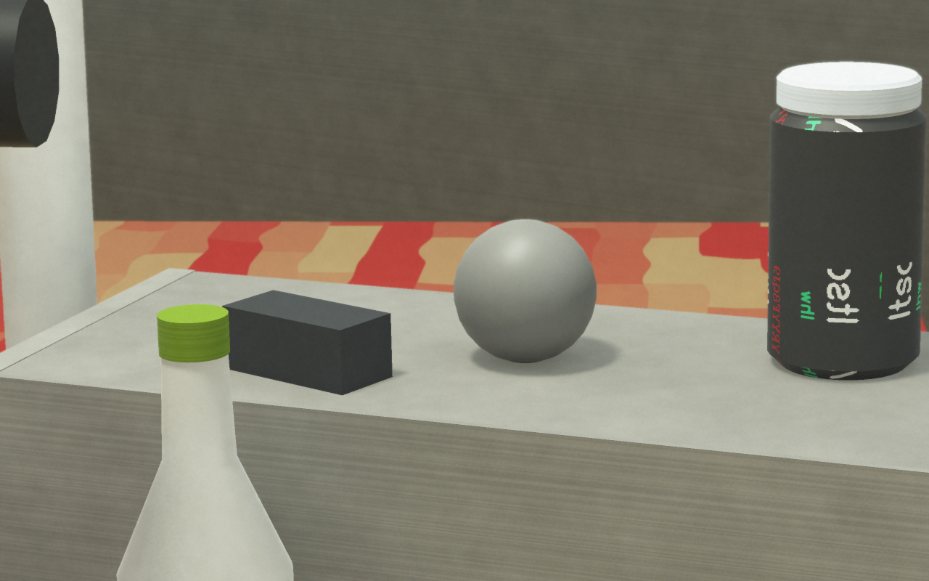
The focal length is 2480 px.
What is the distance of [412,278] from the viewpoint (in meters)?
2.299

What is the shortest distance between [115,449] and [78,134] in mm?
244

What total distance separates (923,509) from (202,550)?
0.978ft

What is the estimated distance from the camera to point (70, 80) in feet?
4.298

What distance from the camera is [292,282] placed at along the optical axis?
4.305ft

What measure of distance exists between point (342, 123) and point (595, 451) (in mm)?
3954

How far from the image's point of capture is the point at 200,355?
103.0cm

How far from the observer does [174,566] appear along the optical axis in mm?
1037

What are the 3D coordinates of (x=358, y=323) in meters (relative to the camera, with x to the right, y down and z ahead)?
(-0.048, 0.015, 1.117)

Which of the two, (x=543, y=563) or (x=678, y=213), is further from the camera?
(x=678, y=213)

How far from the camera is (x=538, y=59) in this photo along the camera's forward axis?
4.663m

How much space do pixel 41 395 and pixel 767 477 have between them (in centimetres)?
34.5

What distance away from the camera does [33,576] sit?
1173 millimetres

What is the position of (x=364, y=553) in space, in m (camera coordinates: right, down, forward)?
(-0.044, 0.117, 1.104)

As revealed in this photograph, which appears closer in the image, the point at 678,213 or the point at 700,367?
the point at 700,367

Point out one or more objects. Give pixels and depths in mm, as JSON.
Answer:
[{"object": "ball", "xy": [525, 290], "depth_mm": 1121}, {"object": "block", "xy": [310, 341], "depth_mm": 1120}]

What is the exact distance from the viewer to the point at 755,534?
3.387 ft

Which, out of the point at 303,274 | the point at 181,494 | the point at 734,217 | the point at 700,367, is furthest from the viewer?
the point at 734,217
